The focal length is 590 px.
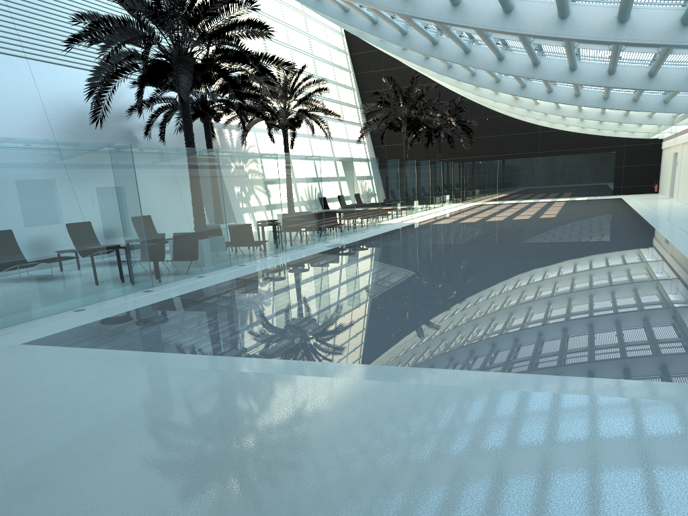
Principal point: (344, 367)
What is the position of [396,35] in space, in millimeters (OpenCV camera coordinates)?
(1490, -9474, 16762)

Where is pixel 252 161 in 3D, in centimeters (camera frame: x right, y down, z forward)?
(-229, -513, 1462)

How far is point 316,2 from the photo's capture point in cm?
1730

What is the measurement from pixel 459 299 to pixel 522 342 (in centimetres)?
260

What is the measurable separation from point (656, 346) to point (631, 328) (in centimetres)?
76

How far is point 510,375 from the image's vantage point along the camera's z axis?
17.4 feet

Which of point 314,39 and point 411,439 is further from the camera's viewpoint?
point 314,39

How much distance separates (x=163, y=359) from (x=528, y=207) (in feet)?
95.3

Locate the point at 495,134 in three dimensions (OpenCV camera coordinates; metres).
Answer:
(10.16, -15.58, 39.29)

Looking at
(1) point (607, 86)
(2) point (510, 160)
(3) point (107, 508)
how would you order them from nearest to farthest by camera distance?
(3) point (107, 508), (1) point (607, 86), (2) point (510, 160)

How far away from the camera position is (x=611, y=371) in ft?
17.2

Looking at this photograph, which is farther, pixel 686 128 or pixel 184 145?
pixel 686 128

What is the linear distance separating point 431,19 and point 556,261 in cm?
518

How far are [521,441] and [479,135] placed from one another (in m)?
40.1

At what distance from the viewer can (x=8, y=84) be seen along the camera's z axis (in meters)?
16.0

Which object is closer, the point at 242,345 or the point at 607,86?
the point at 242,345

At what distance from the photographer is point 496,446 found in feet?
12.6

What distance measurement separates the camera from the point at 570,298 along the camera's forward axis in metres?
8.37

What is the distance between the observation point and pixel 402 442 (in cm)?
400

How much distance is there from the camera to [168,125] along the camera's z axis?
21921 millimetres

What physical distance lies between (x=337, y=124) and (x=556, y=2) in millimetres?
29691

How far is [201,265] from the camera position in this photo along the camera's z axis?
42.4 feet

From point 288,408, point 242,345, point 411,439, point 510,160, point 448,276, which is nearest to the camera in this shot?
point 411,439
